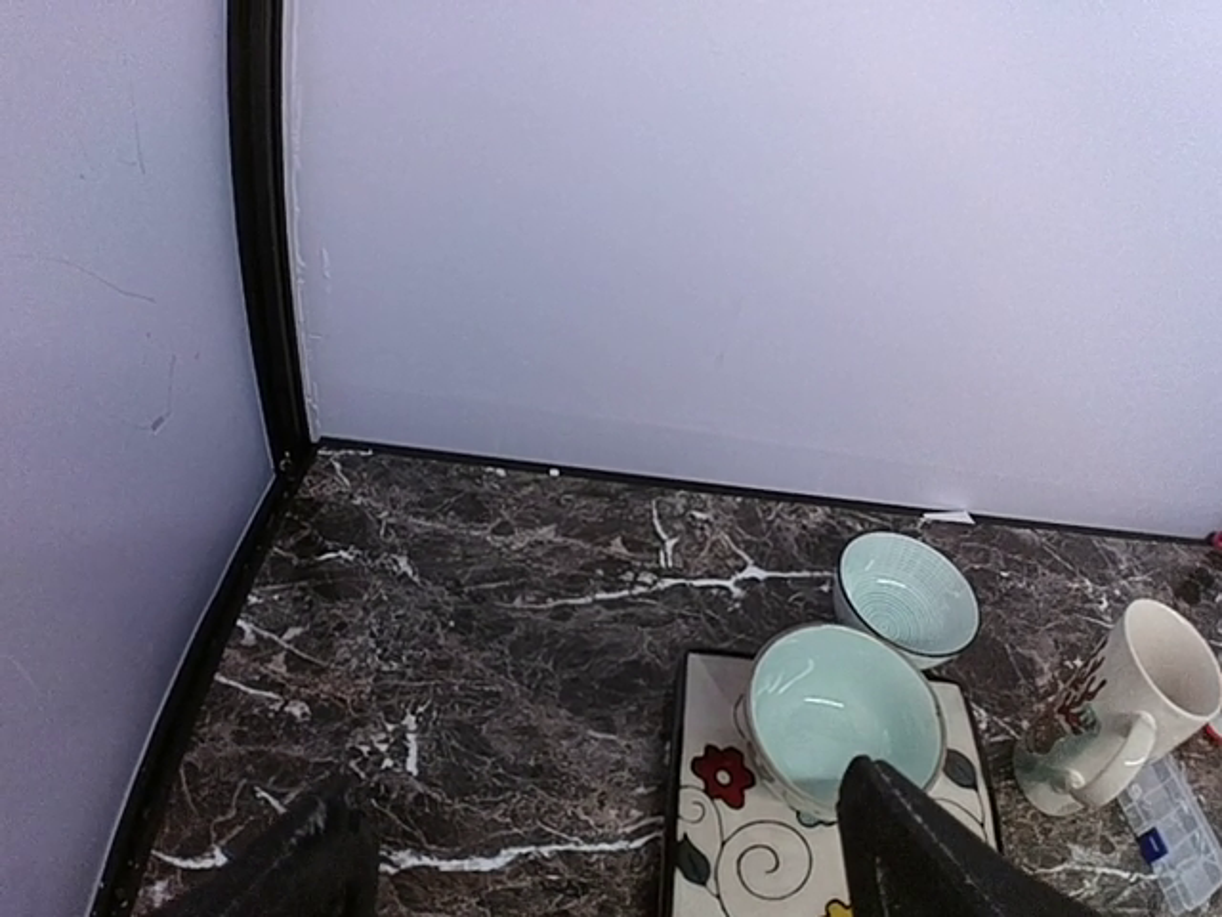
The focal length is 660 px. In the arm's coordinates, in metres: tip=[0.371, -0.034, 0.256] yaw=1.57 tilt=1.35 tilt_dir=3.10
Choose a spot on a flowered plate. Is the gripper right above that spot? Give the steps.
Flowered plate: pixel (745, 858)
Where the gripper would land: below the image
Offset right in the image ≈ 0.111 m
Offset up in the image ≈ 0.068 m
Image right, in the arm's axes = (cos(yaw), sin(yaw)) = (cos(1.57), sin(1.57)) = (0.001, 1.000)
Image up, in the arm's axes = (-sin(yaw), cos(yaw)) = (-1.000, 0.001)
Move = offset right * image right + offset up * image up = 0.111 * (0.001, 1.000) + 0.068 * (-1.000, 0.001) = (-0.068, 0.111) m
Goal = tip + move = (0.371, -0.034) + (-0.068, 0.111) = (0.303, 0.077) m
Length of the move = sqrt((-0.068)^2 + 0.111^2) = 0.130 m
Lined up (within 0.02 m)? 0.130 >= 0.02, so no
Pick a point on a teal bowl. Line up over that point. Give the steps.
Teal bowl: pixel (833, 696)
Where the gripper would land: below the image
Offset right in the image ≈ 0.166 m
Offset up in the image ≈ 0.152 m
Image right, in the arm's axes = (cos(yaw), sin(yaw)) = (cos(1.57), sin(1.57)) = (0.001, 1.000)
Image up, in the arm's axes = (-sin(yaw), cos(yaw)) = (-1.000, 0.001)
Move = offset right * image right + offset up * image up = 0.166 * (0.001, 1.000) + 0.152 * (-1.000, 0.001) = (-0.152, 0.166) m
Goal = tip + move = (0.371, -0.034) + (-0.152, 0.166) = (0.219, 0.132) m
Length of the move = sqrt((-0.152)^2 + 0.166^2) = 0.225 m
Lined up already (within 0.02 m)? 0.225 >= 0.02, so no
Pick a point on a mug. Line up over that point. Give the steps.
Mug: pixel (1100, 734)
Where the gripper would land: below the image
Offset right in the image ≈ 0.318 m
Offset up in the image ≈ 0.084 m
Image right, in the arm's axes = (cos(yaw), sin(yaw)) = (cos(1.57), sin(1.57)) = (0.001, 1.000)
Image up, in the arm's axes = (-sin(yaw), cos(yaw)) = (-1.000, 0.001)
Move = offset right * image right + offset up * image up = 0.318 * (0.001, 1.000) + 0.084 * (-1.000, 0.001) = (-0.084, 0.318) m
Goal = tip + move = (0.371, -0.034) + (-0.084, 0.318) = (0.287, 0.284) m
Length of the move = sqrt((-0.084)^2 + 0.318^2) = 0.329 m
Lined up already (within 0.02 m)? 0.329 >= 0.02, so no
